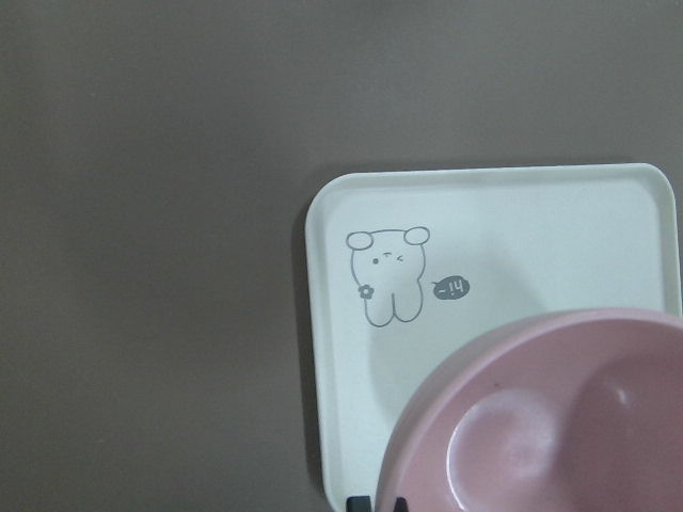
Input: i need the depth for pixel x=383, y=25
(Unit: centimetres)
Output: 32.8 cm.
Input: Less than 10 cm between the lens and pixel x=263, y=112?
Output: Nope.
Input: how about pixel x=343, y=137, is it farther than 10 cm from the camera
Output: Yep.
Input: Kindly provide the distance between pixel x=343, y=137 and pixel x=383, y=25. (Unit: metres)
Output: 0.082 m.
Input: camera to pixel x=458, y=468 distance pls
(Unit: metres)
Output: 0.213 m.
